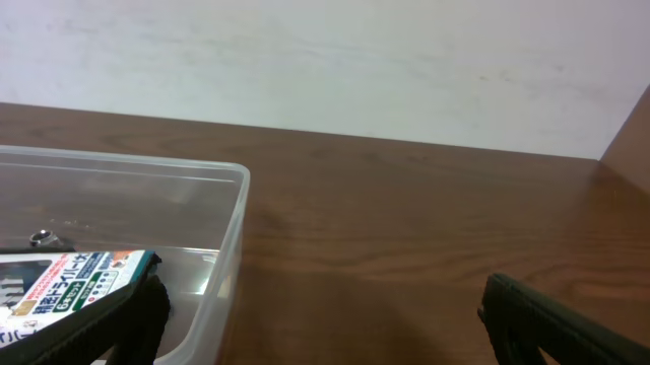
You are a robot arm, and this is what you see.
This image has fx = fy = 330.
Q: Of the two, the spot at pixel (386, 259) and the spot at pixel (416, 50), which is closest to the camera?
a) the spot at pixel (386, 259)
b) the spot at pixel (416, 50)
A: a) the spot at pixel (386, 259)
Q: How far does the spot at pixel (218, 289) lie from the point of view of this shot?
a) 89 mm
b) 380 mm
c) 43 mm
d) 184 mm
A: d) 184 mm
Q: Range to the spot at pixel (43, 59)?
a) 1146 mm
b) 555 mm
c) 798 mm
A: b) 555 mm
